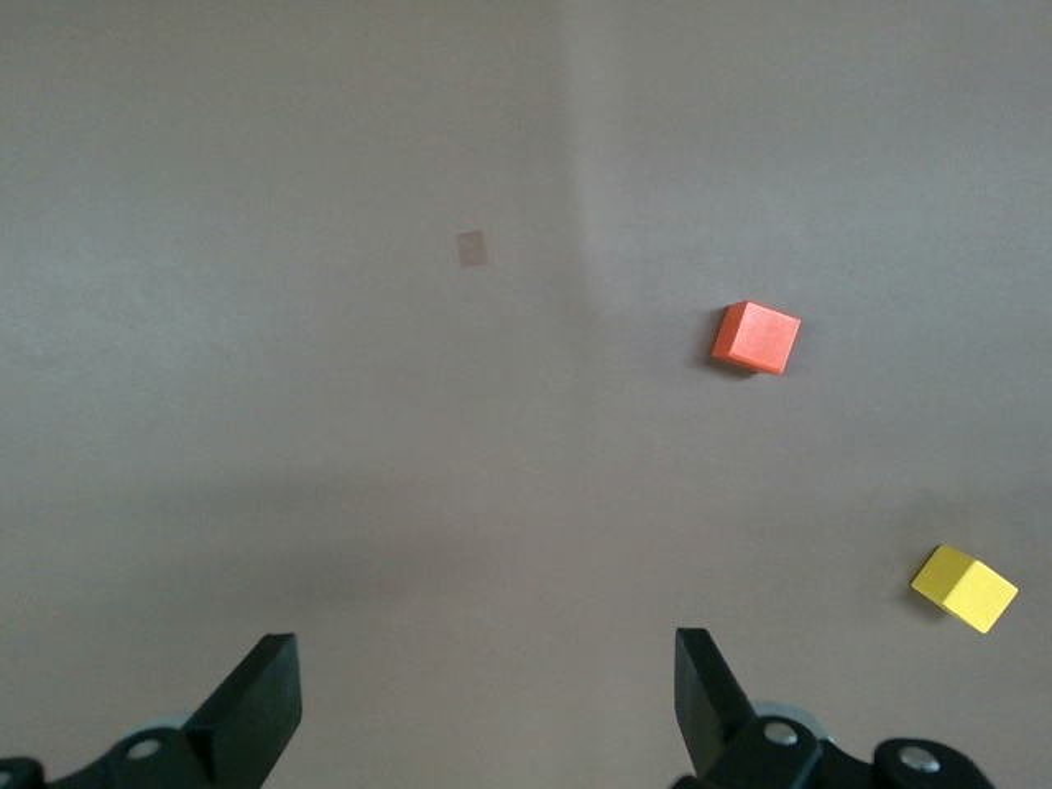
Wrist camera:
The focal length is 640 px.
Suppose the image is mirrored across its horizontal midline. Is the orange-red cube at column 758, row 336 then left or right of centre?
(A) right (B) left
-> A
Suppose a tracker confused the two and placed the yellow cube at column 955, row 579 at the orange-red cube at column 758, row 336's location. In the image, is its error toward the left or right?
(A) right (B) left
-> B
